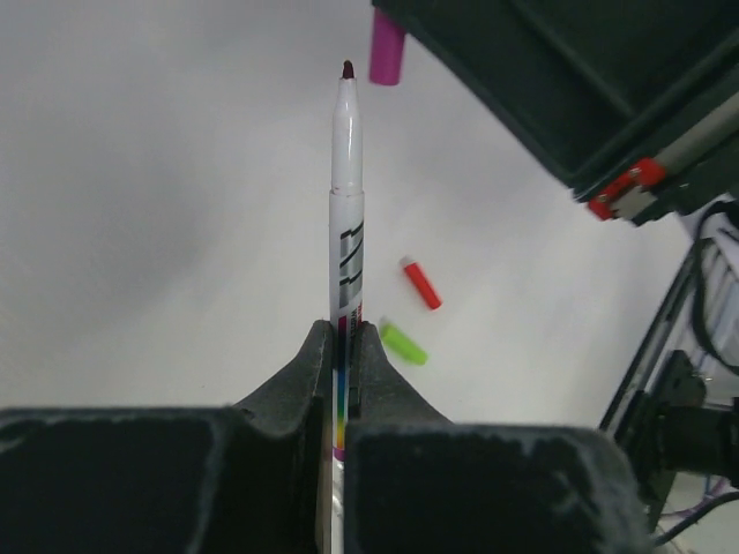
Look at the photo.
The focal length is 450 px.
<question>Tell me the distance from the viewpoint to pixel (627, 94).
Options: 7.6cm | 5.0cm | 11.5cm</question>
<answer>11.5cm</answer>
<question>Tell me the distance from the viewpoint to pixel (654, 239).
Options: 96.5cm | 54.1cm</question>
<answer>54.1cm</answer>
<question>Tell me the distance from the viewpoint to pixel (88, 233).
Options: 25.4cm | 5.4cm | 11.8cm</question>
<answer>25.4cm</answer>
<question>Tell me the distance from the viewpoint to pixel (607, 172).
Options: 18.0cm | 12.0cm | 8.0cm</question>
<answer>12.0cm</answer>
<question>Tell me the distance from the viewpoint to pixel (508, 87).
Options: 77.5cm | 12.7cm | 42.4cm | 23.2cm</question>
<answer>12.7cm</answer>
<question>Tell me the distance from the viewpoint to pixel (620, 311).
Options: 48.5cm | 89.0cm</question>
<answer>48.5cm</answer>
